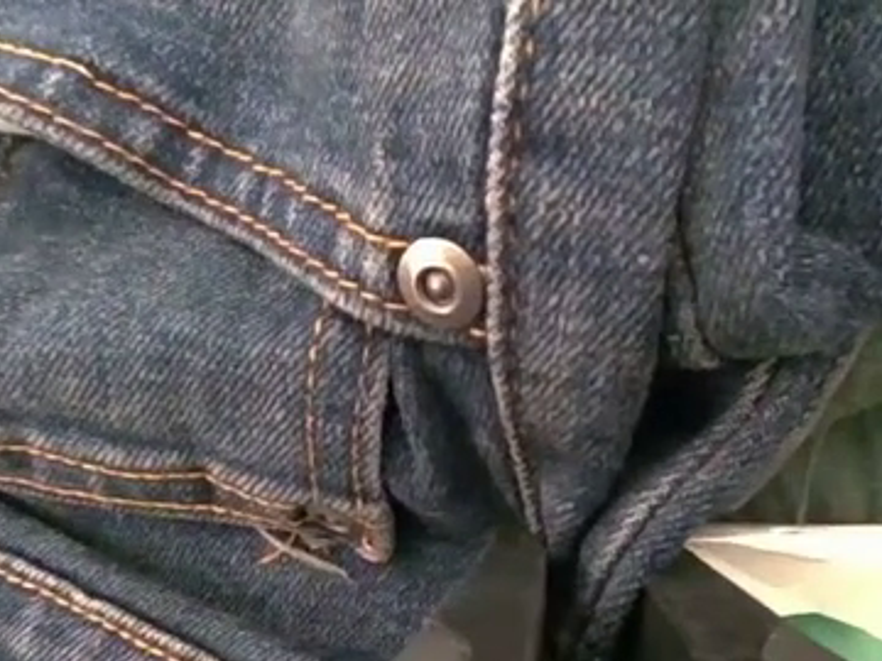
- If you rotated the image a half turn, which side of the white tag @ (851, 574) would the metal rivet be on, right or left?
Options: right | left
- right
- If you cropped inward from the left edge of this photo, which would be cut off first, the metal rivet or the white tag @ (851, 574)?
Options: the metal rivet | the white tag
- the metal rivet
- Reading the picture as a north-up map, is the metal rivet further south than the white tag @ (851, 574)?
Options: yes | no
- no
